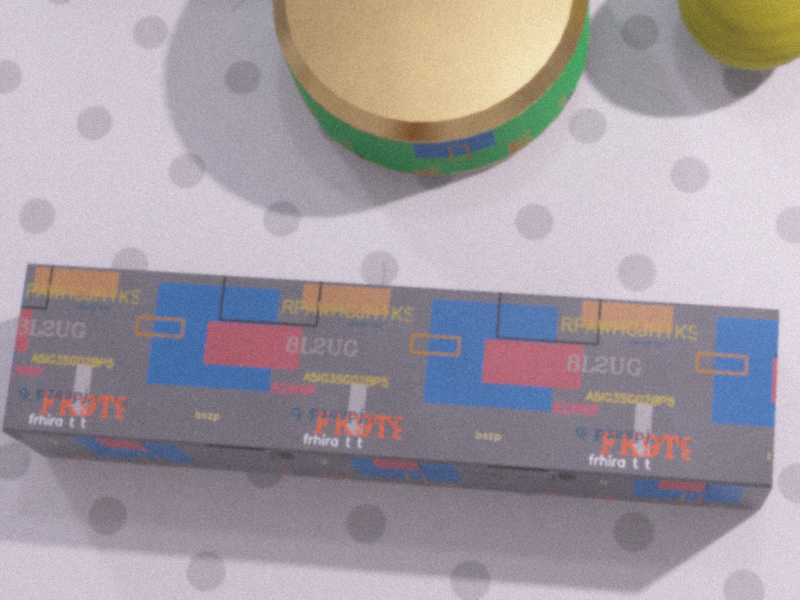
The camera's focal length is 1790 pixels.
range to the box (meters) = 0.44
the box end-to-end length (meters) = 0.19
